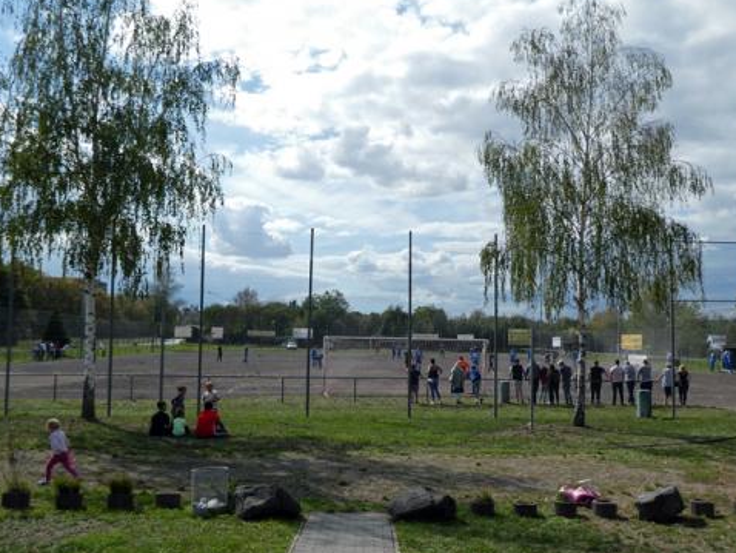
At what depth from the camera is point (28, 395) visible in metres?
30.3

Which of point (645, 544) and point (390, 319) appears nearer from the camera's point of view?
point (645, 544)

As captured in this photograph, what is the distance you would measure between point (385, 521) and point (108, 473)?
5.90m

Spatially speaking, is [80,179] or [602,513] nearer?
[602,513]

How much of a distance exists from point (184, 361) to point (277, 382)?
2504cm

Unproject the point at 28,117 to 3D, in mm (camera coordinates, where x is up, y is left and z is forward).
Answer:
(3781, 8103, 19041)

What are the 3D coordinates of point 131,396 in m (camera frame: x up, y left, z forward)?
(-4.44, 8.71, 28.87)

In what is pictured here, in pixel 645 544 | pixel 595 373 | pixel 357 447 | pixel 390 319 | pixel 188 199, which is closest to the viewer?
pixel 645 544

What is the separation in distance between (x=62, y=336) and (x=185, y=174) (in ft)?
165

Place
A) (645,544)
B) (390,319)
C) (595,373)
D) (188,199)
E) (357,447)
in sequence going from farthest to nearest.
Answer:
(390,319) > (595,373) > (188,199) > (357,447) > (645,544)

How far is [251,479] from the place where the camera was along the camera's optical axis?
13.1 meters

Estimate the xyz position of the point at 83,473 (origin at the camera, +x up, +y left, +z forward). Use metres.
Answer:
(-3.44, 4.95, 13.63)

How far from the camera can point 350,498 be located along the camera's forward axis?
11824 millimetres

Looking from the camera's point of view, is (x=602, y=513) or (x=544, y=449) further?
(x=544, y=449)

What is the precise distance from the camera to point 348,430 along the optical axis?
1989cm

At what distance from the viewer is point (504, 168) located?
22.5 metres

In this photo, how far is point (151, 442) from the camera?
17255mm

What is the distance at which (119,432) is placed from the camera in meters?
18.4

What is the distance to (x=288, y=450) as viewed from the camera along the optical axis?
16.5 meters

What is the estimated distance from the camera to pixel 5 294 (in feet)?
262

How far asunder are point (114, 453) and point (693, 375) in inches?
1702

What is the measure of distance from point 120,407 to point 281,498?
676 inches

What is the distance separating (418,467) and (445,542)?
5.71 meters
